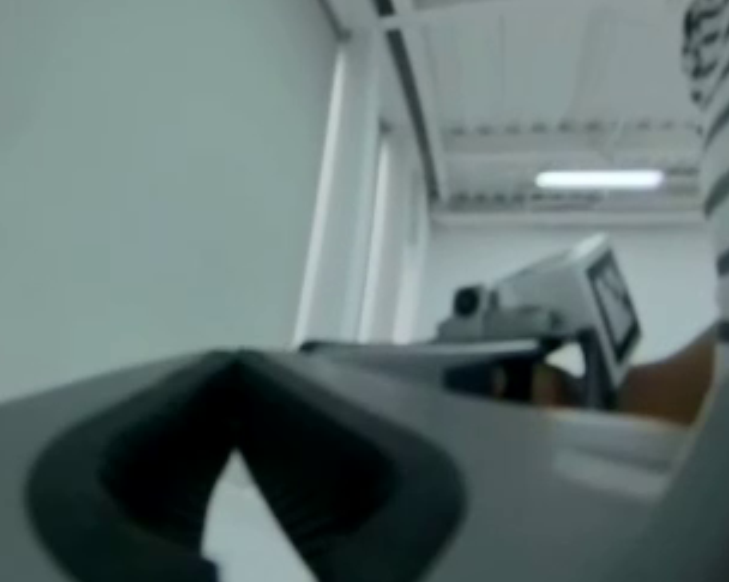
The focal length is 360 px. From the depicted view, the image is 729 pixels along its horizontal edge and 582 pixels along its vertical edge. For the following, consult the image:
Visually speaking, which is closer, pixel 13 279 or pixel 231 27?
pixel 13 279

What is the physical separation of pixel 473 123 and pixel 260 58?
8.450ft

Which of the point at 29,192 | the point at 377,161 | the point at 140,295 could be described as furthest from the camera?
the point at 377,161

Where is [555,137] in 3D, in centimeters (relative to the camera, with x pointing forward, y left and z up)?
(306.2, -174.6, 120.2)

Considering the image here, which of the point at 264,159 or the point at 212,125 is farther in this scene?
the point at 264,159

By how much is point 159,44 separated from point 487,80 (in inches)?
99.93

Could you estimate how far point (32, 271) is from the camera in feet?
1.28

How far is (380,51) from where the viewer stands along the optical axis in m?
1.74

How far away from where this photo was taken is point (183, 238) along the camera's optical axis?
0.72 m

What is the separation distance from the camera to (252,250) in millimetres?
1025

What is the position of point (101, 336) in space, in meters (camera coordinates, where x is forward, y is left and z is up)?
(0.548, 0.448, -0.111)

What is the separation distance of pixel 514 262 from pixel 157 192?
464.4cm

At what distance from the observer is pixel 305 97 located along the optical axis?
4.124 ft

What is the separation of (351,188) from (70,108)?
1204mm

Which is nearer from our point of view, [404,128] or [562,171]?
[404,128]

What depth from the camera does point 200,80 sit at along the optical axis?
2.210ft

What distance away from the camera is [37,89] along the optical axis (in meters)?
0.32

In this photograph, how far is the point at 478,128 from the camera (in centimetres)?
309.9

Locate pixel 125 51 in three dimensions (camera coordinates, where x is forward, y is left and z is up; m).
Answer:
(0.454, 0.415, 0.426)

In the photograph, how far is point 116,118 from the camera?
47.6cm

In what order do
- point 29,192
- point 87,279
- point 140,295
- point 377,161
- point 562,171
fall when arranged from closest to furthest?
1. point 29,192
2. point 87,279
3. point 140,295
4. point 377,161
5. point 562,171

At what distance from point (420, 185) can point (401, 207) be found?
112.2 cm

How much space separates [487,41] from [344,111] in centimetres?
127.0
